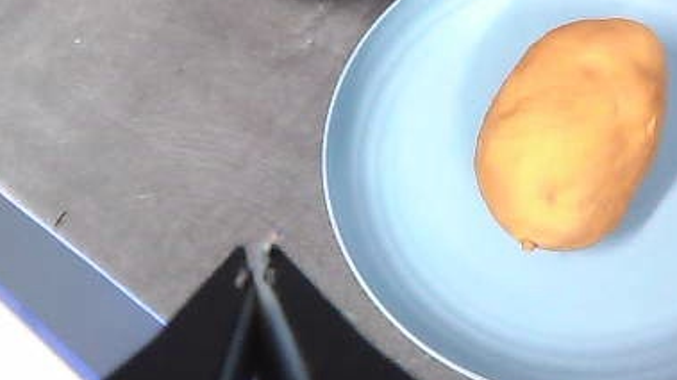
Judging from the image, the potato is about 0.09 m long.
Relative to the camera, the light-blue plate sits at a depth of 0.31 m.
